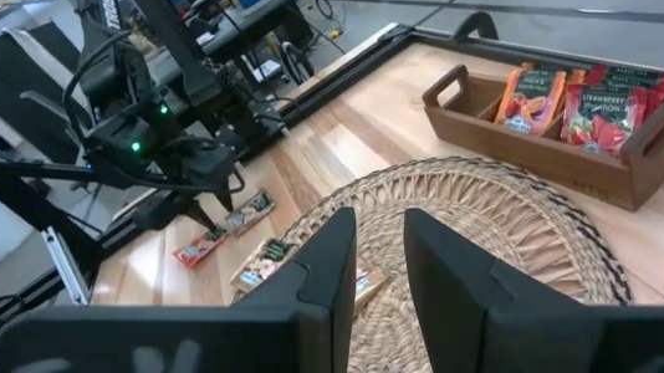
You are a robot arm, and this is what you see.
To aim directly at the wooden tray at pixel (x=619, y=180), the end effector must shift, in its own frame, down.
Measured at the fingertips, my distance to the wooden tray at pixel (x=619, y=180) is 282 millimeters.
